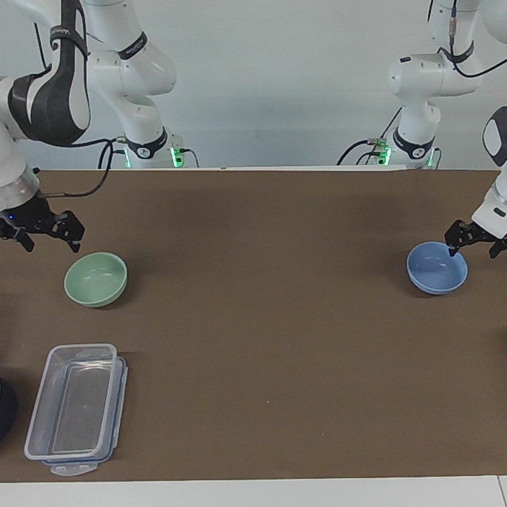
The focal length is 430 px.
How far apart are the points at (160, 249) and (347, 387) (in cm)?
55.6
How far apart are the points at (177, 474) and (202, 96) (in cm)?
142.0
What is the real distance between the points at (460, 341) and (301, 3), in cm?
121.6
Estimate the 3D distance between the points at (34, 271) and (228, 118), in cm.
108.1
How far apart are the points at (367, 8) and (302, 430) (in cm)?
138.2
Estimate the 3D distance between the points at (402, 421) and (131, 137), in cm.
103.0
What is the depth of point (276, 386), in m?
0.88
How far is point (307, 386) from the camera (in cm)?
88.5
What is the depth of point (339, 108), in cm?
182.8
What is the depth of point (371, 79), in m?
1.72
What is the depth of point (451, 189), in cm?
121.3
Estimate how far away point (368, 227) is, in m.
1.13
